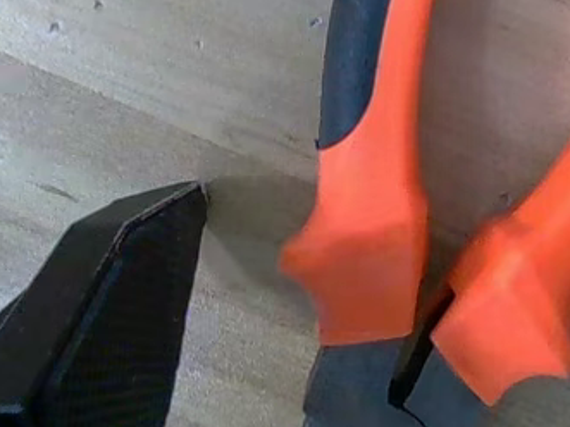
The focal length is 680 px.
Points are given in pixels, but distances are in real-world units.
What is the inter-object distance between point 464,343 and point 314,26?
0.05m

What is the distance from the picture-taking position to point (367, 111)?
85 mm

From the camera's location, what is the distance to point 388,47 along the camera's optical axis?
0.271 feet

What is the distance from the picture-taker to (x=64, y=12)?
106mm

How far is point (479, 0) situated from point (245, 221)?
0.162ft

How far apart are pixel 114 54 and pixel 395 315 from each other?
58mm

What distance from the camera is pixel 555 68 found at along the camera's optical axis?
0.10 m

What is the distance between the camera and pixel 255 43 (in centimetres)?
10.4

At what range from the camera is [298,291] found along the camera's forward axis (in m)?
0.11

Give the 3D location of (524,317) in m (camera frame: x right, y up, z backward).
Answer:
(0.031, -0.013, -0.086)

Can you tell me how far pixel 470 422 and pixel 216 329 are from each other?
43 millimetres

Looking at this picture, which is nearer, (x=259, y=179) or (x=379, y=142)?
(x=379, y=142)

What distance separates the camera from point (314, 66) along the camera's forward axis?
103 mm

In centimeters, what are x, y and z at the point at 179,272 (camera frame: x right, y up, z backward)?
(-1.3, -0.7, -8.8)

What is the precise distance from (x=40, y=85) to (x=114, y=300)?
5.1 centimetres

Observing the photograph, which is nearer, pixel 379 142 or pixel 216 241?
pixel 379 142

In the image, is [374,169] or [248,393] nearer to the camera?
[374,169]

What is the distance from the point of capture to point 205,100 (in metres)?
0.11

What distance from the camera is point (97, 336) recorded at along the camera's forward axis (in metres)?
0.07

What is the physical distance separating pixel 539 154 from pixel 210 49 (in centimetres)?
5.3

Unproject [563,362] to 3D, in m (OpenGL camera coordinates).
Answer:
(0.037, -0.020, -0.088)
